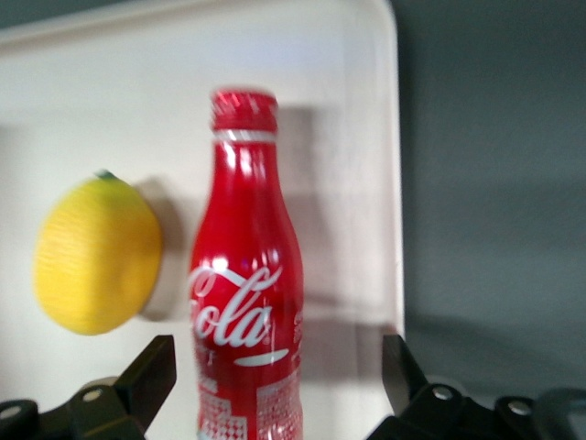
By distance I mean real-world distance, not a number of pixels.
I'm wondering how far point 241,86 is from point 314,198.
Approx. 6.9 cm
Is point 192,184 more than 10 cm from where the picture was taken? Yes or no?
Yes
Give the pixel coordinates of a silver screw.
87,396
